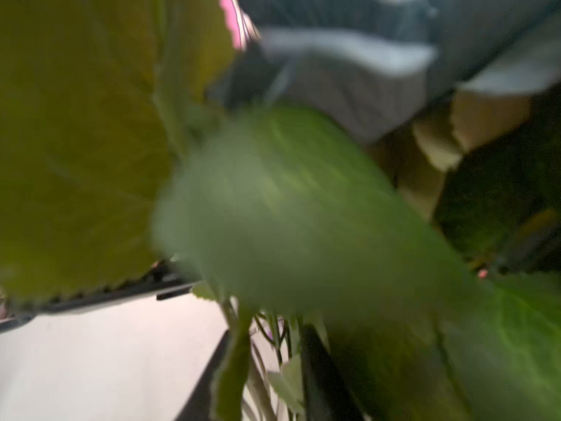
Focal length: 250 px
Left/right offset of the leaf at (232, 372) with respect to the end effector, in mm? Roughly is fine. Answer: Left: 12 millimetres.
